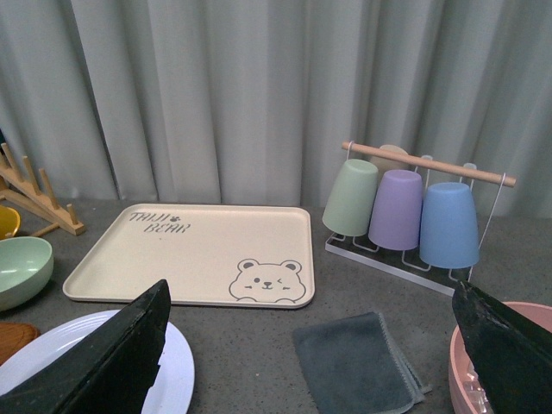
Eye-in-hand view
Straight-line distance, gripper fingertips to the grey cloth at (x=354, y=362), in cm? Number only. Answer: 34.6
